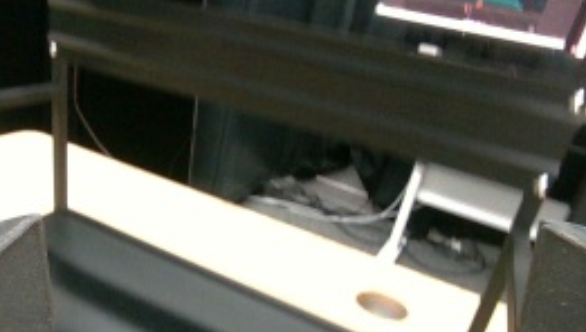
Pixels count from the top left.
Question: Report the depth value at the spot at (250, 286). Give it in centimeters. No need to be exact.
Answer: 41 centimeters

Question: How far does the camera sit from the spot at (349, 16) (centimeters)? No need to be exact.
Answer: 219 centimeters

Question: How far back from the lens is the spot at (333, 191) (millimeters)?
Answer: 2614 millimeters

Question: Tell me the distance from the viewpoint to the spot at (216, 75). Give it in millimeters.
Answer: 332 millimeters

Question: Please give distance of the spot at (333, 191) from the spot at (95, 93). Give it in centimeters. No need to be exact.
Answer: 152 centimeters

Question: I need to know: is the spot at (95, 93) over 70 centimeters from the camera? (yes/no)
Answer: yes

